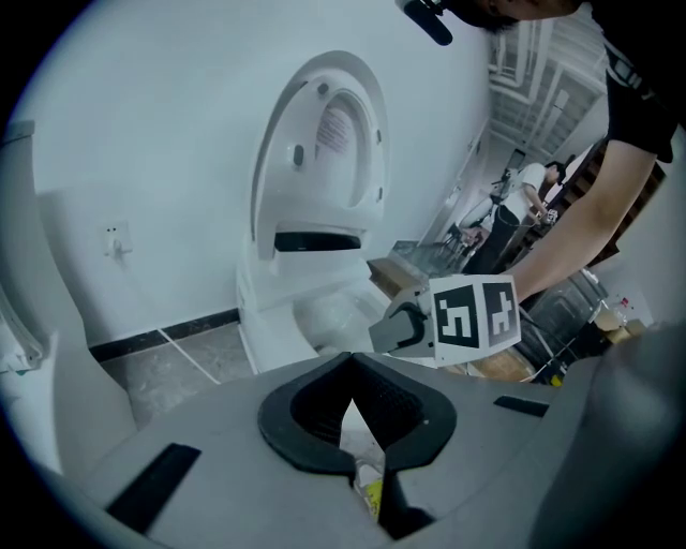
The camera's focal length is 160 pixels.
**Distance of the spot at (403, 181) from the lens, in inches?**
About 36.8in from the camera.

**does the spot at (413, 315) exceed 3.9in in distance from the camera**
Yes.

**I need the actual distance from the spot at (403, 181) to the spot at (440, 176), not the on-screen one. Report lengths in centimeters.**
70.1cm

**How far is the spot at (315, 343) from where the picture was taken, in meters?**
The depth is 0.531m.

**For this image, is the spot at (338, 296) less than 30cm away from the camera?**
No.

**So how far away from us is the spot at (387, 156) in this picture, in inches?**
It's 17.7in away.

